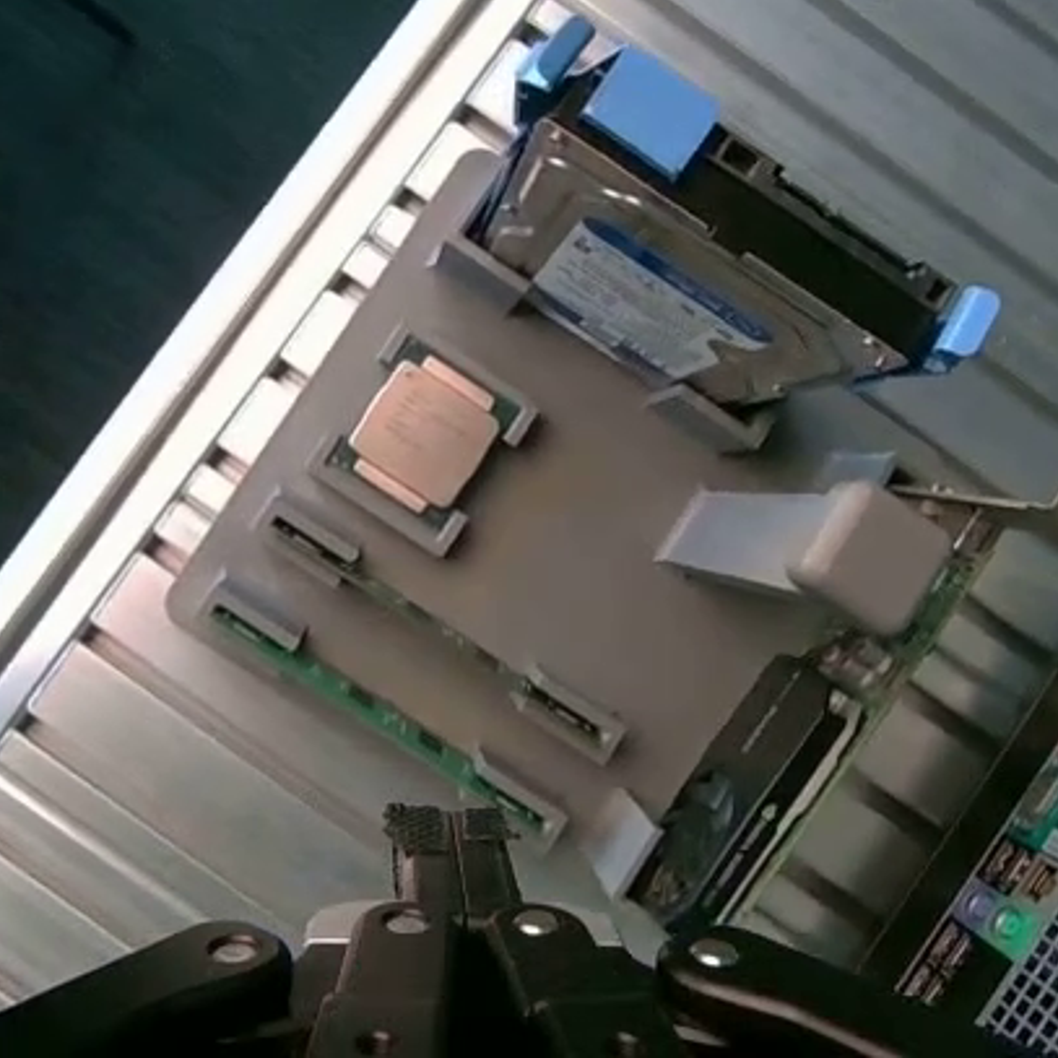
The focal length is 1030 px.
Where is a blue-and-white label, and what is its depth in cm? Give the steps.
Position in the image: (614, 289)
Opposite edges: (560, 251), (716, 359)
Span in pixels = sqrt((716 - 560)^2 + (359 - 251)^2) = 190 px
True span: about 5.7 cm
Distance = focal length * true span / span in pixels = 1030 * 5.7 / 190 = 30.9 cm
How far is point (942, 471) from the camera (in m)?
0.39
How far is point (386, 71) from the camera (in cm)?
39.0
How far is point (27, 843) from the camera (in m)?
0.37
